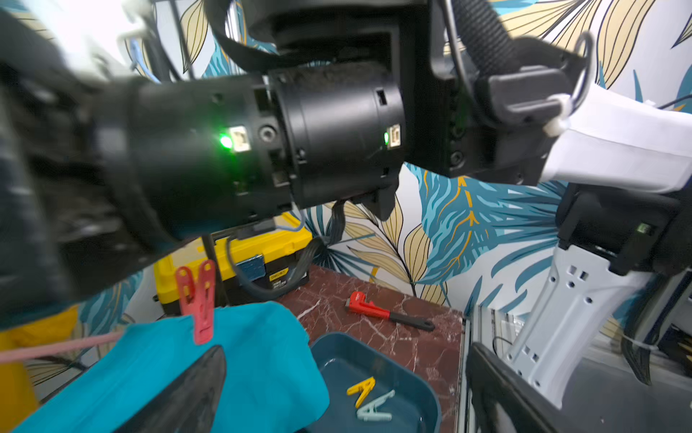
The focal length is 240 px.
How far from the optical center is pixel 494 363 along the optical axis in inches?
3.17

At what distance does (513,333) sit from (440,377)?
22.8cm

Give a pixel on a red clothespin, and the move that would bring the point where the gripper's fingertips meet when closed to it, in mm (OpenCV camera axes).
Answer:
(196, 299), offset (-110, 8, 83)

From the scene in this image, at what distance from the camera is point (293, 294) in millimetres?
696

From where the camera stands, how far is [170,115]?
0.078 meters

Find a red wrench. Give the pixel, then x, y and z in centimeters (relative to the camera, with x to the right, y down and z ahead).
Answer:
(371, 309), at (6.7, 22.5, 62.5)

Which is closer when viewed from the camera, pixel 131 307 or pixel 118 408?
pixel 118 408

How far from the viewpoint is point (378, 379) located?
1.548ft

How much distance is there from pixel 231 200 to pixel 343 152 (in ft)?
0.144

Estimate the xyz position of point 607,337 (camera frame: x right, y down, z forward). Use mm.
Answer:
(585, 254, 539)

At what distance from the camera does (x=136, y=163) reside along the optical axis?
0.238 feet

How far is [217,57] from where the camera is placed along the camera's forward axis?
2.230ft

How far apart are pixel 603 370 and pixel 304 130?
0.740 meters

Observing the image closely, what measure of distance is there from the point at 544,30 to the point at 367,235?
0.543 m

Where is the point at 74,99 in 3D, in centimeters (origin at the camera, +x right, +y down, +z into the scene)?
(-7.5, -3.0, 6.7)

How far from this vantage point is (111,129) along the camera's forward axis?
7.1 cm

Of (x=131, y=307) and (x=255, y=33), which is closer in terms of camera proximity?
(x=255, y=33)

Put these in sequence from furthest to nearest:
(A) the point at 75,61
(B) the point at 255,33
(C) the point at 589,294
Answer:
1. (C) the point at 589,294
2. (B) the point at 255,33
3. (A) the point at 75,61

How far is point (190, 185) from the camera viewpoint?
0.258 ft
